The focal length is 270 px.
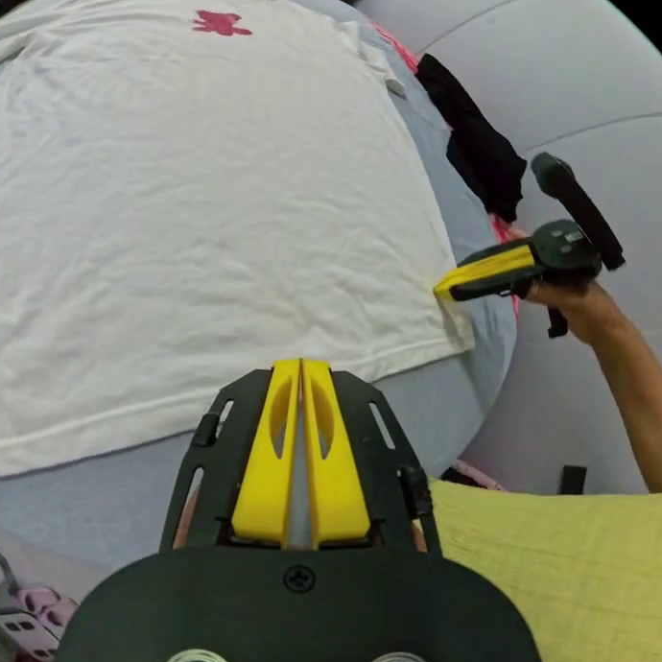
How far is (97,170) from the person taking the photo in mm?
146

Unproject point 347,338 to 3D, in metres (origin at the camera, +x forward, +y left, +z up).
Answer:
(0.260, -0.016, -0.006)

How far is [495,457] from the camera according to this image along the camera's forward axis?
2.929 ft

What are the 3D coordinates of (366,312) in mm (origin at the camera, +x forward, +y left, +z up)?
(280, -37, 20)

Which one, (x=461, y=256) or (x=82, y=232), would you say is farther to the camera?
(x=461, y=256)

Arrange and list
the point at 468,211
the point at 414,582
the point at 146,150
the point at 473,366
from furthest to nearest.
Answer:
the point at 468,211, the point at 473,366, the point at 146,150, the point at 414,582

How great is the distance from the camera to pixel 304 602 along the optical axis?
0.034 metres

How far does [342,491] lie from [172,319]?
0.547ft

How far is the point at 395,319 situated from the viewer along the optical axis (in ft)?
1.004

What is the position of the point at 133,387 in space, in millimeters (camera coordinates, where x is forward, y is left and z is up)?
(148, 132, -34)

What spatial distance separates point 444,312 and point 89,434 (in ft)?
1.360

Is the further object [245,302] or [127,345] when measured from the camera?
[245,302]

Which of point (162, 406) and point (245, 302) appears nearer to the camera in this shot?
point (162, 406)

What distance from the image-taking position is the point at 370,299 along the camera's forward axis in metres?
0.287

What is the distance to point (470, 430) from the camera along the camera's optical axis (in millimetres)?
390

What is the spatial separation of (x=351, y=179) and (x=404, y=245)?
0.103 meters

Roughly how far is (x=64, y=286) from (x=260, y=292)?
0.151 meters

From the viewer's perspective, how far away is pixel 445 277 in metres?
0.340

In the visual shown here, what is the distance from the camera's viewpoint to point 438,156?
487 mm

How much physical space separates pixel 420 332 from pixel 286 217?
0.205 metres

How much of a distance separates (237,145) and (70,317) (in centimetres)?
21.2

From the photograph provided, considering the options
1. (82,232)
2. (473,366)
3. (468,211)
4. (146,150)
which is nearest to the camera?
(82,232)

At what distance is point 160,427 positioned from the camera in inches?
6.05
